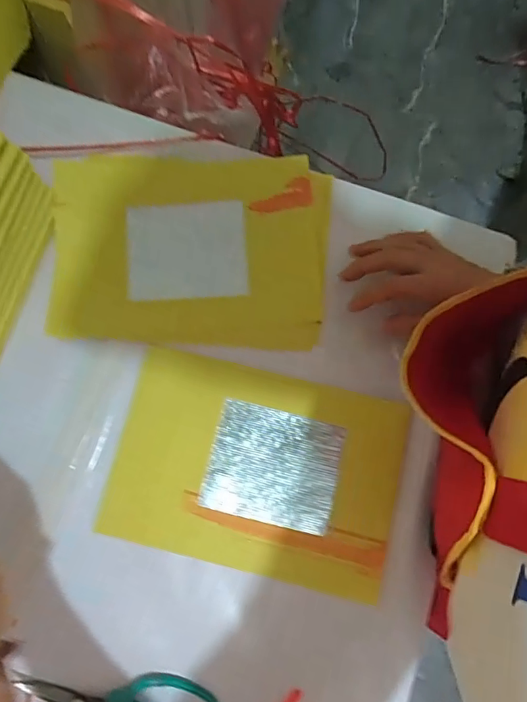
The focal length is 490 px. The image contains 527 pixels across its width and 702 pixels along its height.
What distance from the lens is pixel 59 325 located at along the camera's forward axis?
414mm

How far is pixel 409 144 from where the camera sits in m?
1.504

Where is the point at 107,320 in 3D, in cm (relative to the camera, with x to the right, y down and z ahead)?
(-13.5, -2.6, 42.1)

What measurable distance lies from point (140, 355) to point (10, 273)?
131 mm

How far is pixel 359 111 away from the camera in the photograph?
5.019 ft

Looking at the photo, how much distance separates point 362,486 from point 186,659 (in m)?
0.189

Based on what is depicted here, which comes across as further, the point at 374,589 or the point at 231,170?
the point at 231,170

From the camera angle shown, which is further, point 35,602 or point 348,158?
point 348,158

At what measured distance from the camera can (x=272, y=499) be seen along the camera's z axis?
39.8 centimetres

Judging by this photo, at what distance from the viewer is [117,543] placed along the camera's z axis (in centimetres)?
38.8

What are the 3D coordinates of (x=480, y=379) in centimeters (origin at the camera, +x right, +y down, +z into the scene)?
(15.2, 2.0, 34.4)

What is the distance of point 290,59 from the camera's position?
4.813 feet

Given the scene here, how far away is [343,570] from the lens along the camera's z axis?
1.258 ft

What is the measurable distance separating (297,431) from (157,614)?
0.179m

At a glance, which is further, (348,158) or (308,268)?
(348,158)

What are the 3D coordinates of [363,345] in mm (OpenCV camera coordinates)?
(95, -5, 465)

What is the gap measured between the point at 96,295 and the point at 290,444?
210mm

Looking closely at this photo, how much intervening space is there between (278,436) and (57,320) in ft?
0.690

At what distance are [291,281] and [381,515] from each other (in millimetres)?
210

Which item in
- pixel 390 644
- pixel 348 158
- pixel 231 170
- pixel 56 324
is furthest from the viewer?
pixel 348 158

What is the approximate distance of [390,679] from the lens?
0.364 meters

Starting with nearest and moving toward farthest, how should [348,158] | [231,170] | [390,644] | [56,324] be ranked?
[390,644], [56,324], [231,170], [348,158]

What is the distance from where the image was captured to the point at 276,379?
41.8 centimetres
